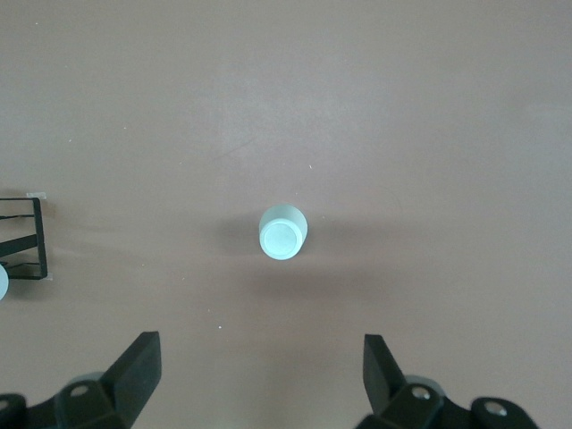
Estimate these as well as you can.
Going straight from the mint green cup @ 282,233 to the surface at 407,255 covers 21.6 centimeters.
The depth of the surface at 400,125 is 51.1 centimeters.
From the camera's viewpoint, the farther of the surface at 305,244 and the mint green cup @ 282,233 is the surface at 305,244.
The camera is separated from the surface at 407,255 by 54.2 centimeters.
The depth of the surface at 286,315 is 56.3 centimeters.
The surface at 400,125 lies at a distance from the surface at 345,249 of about 20.5 centimeters.
